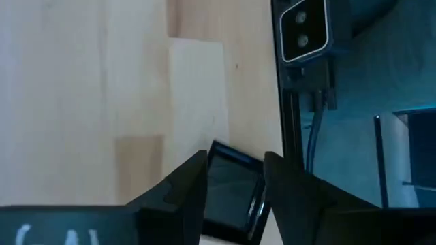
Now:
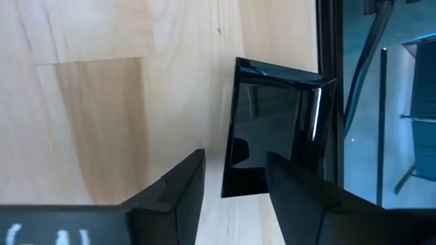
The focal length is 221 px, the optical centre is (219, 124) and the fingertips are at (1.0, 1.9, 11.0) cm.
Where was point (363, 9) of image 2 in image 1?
[308, 108]
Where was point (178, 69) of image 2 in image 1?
[184, 142]
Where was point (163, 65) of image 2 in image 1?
[175, 140]
